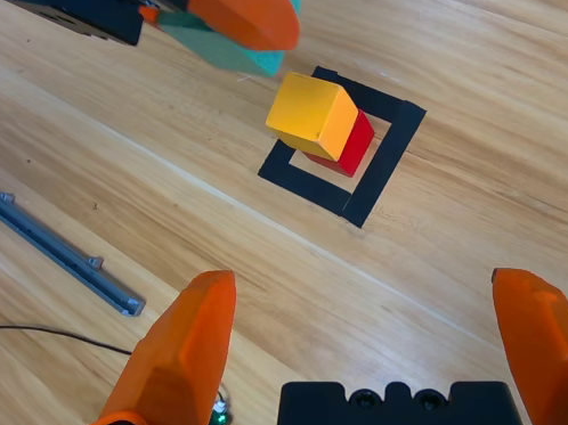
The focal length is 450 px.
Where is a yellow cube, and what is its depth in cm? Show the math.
Pixel: (313, 116)
Edge pixels: (275, 99), (350, 131)
Size in pixels = √((350 − 275)² + (131 − 99)²) = 82 px
True size ≈ 5.3 cm
Distance from the camera = focal length × true size ÷ size in pixels = 450 × 5.3 ÷ 82 = 29.1 cm
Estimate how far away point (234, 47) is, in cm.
18.7
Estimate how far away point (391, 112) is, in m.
0.346
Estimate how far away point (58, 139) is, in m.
0.439
